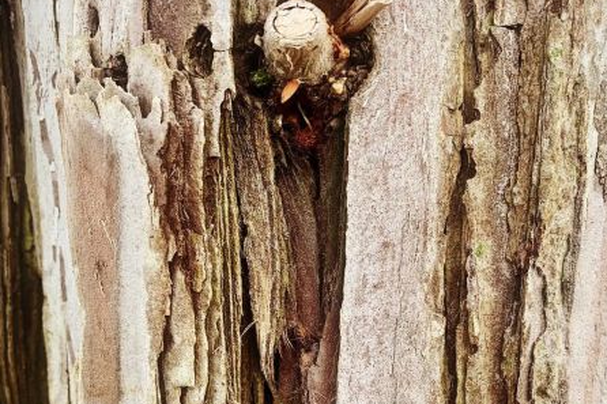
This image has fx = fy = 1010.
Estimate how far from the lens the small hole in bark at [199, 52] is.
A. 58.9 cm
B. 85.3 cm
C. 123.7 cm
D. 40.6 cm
D.
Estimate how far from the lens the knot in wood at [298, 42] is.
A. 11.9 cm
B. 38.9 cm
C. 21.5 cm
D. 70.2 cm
B.
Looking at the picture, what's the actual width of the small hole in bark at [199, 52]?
1.2 cm
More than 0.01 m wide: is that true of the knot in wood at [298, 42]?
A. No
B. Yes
B.
